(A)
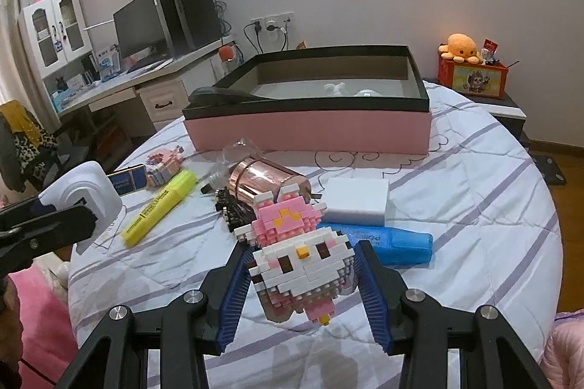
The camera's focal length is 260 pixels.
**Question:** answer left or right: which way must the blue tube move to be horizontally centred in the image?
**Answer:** left

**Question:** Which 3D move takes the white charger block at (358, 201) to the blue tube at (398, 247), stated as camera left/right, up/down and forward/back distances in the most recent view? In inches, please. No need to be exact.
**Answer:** right: 1 inch, down: 1 inch and back: 1 inch

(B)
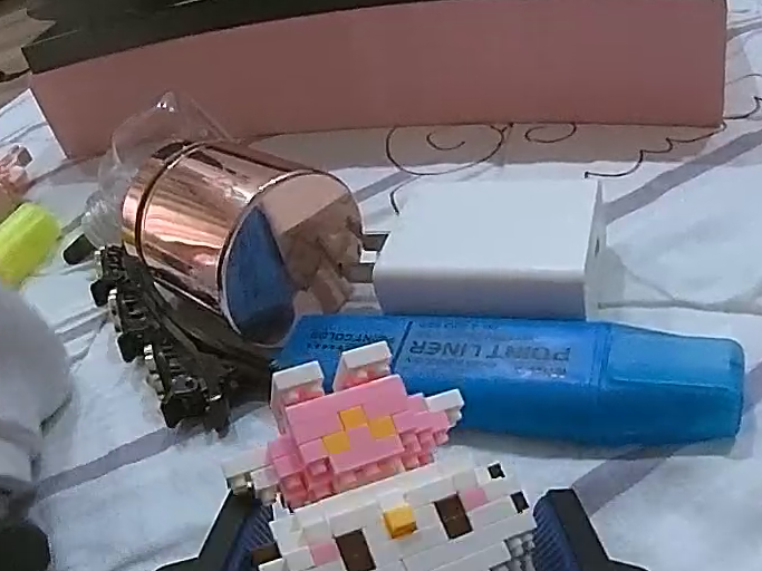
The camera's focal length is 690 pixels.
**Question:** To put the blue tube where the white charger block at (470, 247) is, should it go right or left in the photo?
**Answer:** left

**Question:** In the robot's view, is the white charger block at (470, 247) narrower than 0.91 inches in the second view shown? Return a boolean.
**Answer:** false

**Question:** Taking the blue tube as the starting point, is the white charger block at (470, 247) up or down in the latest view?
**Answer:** up

